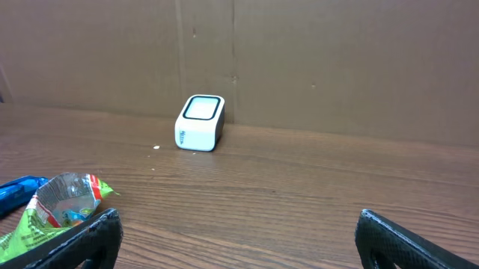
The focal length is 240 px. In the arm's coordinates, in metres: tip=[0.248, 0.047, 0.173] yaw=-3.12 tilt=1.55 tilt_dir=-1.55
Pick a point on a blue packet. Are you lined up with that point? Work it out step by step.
Blue packet: at (17, 190)
Where the gripper would land if lowered vertically: below the picture
Error right in the picture ≈ -0.323 m
Error up in the picture ≈ 0.207 m
Picture right, in the arm's axes = (cos(yaw), sin(yaw)) = (cos(-3.12), sin(-3.12)) = (-1.000, -0.022)
Picture up, in the arm's axes = (-sin(yaw), cos(yaw)) = (0.022, -1.000)
Move = error right × picture right + error up × picture up = -0.323 × (-1.000, -0.022) + 0.207 × (0.022, -1.000) = (0.328, -0.200) m
Target = tip + move = (0.248, 0.047) + (0.328, -0.200) = (0.576, -0.153) m
Length of the move = √(0.328² + (-0.200)²) = 0.384 m
Lined up (within 0.02 m)? 0.384 ≥ 0.02, so no
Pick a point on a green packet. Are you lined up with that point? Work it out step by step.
Green packet: at (65, 200)
Where the gripper would land if lowered vertically: below the picture
Error right in the picture ≈ -0.220 m
Error up in the picture ≈ 0.168 m
Picture right, in the arm's axes = (cos(yaw), sin(yaw)) = (cos(-3.12), sin(-3.12)) = (-1.000, -0.022)
Picture up, in the arm's axes = (-sin(yaw), cos(yaw)) = (0.022, -1.000)
Move = error right × picture right + error up × picture up = -0.220 × (-1.000, -0.022) + 0.168 × (0.022, -1.000) = (0.224, -0.163) m
Target = tip + move = (0.248, 0.047) + (0.224, -0.163) = (0.472, -0.116) m
Length of the move = √(0.224² + (-0.163)²) = 0.277 m
Lined up (within 0.02 m)? 0.277 ≥ 0.02, so no
